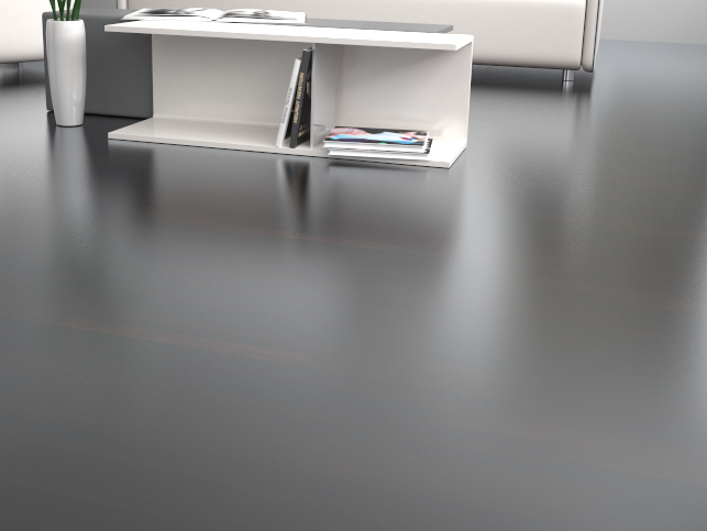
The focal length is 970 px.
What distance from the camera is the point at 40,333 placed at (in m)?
1.37

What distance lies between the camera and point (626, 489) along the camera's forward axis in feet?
3.40

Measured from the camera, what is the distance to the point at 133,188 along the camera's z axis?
217 centimetres

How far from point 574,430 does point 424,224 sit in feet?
2.83

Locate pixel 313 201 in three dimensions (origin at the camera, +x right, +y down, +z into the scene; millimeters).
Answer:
(-87, -140, 2111)

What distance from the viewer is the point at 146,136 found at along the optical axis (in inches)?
105

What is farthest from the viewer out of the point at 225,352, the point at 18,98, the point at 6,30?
the point at 6,30

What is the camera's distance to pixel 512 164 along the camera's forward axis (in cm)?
254

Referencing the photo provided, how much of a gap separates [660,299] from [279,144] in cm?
126

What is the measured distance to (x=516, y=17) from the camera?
407cm

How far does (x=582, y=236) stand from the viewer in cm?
192

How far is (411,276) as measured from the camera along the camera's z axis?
1.66 meters

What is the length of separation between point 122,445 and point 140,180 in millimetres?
1246

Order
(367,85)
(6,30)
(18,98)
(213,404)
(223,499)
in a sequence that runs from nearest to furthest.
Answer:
1. (223,499)
2. (213,404)
3. (367,85)
4. (18,98)
5. (6,30)

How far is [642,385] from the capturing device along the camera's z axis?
1.28 meters

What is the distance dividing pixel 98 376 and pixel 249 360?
20cm

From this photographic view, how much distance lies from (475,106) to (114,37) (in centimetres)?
129

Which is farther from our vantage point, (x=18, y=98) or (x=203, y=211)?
(x=18, y=98)

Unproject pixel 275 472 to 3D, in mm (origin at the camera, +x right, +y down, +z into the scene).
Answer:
(-83, 218, 1044)

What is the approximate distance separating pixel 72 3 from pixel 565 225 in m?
2.67

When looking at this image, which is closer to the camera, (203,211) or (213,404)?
(213,404)

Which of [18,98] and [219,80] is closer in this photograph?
[219,80]

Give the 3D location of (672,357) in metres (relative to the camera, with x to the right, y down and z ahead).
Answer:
(0.44, 0.13, 1.37)
